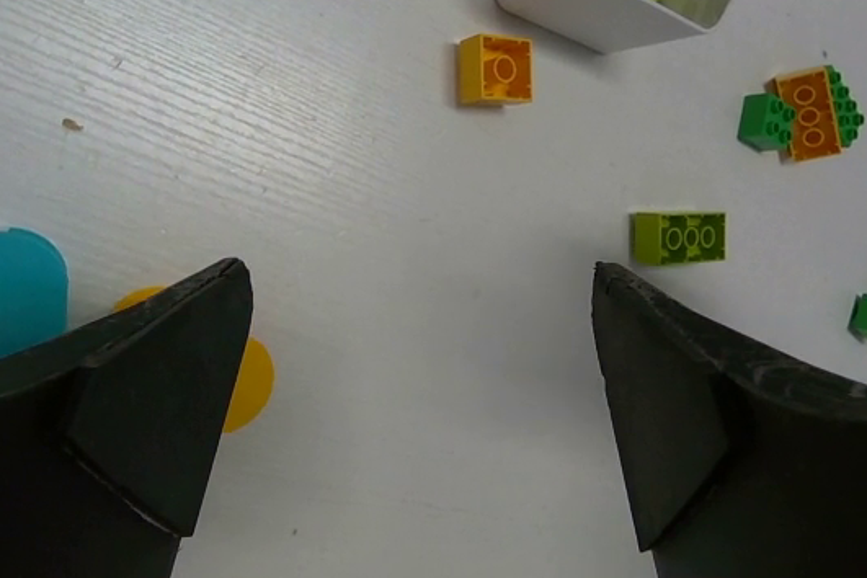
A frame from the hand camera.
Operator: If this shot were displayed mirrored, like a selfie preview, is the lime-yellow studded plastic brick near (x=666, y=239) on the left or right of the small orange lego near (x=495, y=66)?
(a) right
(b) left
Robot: (b) left
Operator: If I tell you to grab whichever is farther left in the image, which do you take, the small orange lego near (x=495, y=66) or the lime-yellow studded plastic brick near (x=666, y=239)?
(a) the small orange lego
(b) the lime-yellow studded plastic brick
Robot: (a) the small orange lego
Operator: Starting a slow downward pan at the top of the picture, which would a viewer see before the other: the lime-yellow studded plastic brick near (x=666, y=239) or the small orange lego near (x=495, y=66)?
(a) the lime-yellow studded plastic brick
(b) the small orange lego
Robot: (b) the small orange lego
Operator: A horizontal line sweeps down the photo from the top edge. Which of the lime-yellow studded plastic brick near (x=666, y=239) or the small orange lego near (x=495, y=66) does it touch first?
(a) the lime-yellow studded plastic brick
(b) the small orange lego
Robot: (b) the small orange lego
